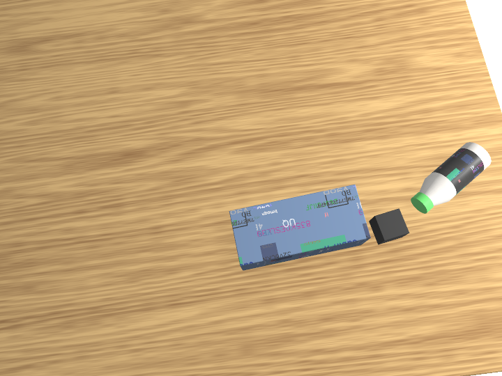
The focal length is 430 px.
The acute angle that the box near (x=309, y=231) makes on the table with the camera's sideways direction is 12 degrees.
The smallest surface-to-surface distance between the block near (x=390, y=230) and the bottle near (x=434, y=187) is 30 millimeters.
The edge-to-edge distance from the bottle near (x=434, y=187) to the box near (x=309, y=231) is 86 millimeters.
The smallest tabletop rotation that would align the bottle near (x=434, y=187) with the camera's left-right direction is 40 degrees.
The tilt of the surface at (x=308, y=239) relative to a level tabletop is 0 degrees.
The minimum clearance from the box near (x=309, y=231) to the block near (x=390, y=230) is 22 millimeters.
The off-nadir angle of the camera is 17 degrees.
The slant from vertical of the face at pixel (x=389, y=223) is 90 degrees.
